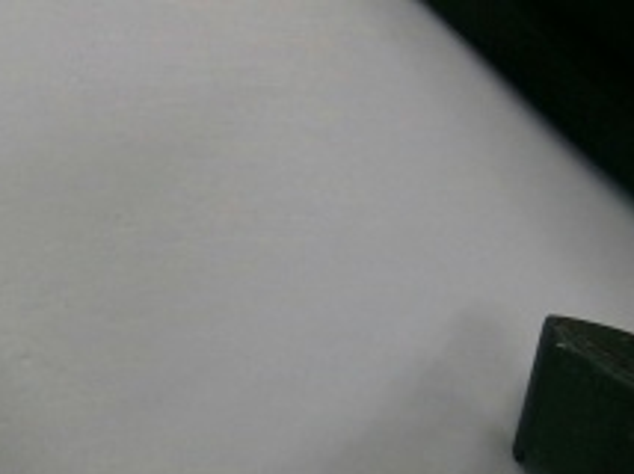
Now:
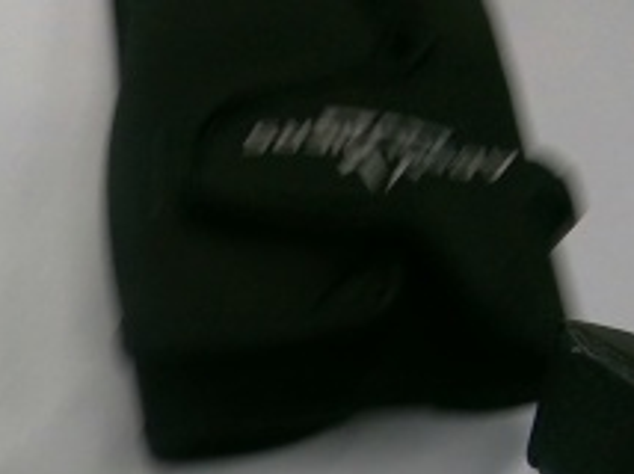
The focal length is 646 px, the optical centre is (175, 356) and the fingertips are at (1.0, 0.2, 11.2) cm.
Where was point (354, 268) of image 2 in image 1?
[604, 123]
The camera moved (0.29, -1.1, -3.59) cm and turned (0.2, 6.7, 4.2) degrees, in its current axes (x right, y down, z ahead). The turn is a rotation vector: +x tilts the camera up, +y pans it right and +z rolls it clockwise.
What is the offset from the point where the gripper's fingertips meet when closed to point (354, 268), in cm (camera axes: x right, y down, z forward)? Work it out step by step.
In image 1: (604, 123)
Lens distortion: small
With the camera's turn undone = (604, 123) rotated by (-0.2, -6.7, -4.2) degrees = (486, 114)
Parallax in y = 114 − 268 = -154 px
Pixels from centre = 114 − 356 = -242 px
Depth = (focal length × move down − pixels from centre × move ahead) / parallax = (646 × (-1.1) − (-242) × (-3.59)) / (-154) = (-710.6 − 868.78) / (-154) = -1579.38 / (-154) = 10.3 cm
Right of the camera = (x − centre x) × depth / focal length = (354 − 175) × 10.3 / 646 = 2.9 cm
Down from the camera = (y − centre y) × depth / focal length = (268 − 356) × 10.3 / 646 = -1.4 cm
From the fingertips = (right, down, depth) − fingertips = (2.9, -1.4, 10.3) − (1.0, 0.2, 11.2) = (1.9, -1.6, -0.9) cm
If I closed now, would that point be between the fingertips? maybe
